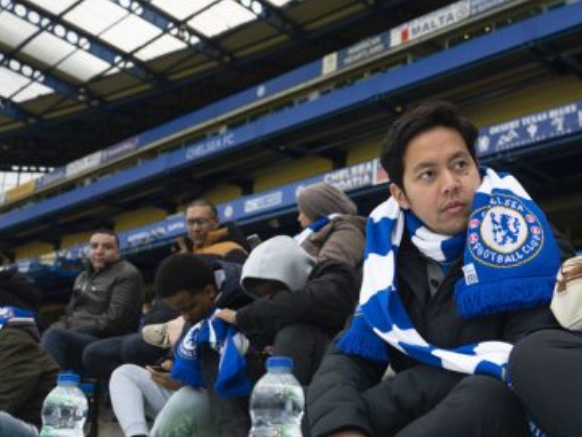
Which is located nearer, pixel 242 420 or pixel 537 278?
pixel 537 278

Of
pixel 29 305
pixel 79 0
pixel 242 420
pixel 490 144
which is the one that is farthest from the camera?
pixel 79 0

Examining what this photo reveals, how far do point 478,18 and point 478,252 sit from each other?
31.0 feet

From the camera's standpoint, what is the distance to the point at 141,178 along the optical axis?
15603 millimetres

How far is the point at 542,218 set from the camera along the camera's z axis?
1781 mm

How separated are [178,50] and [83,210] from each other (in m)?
4.72

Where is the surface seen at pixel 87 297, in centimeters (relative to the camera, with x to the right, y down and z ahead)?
(-133, 53, 527)

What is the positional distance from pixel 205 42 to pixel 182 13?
2.99 feet

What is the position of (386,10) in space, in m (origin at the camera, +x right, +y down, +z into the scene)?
(1.69, -3.63, 13.37)

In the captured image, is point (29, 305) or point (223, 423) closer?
point (223, 423)

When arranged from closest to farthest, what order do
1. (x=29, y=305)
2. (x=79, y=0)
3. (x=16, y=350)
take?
(x=16, y=350) → (x=29, y=305) → (x=79, y=0)

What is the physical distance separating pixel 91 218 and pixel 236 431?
16.0 meters

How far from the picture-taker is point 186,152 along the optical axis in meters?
14.9

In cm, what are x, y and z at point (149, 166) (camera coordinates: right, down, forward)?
(-273, -99, 1558)

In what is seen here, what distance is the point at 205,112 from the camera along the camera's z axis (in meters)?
15.1

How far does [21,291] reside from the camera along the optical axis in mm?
4460

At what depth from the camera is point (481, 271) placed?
1713mm

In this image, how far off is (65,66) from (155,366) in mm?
13807

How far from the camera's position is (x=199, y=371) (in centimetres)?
321

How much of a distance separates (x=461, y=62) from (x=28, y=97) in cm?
1129

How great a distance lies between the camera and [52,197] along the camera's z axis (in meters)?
18.4

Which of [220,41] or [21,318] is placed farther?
[220,41]

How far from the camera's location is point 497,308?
1682 mm
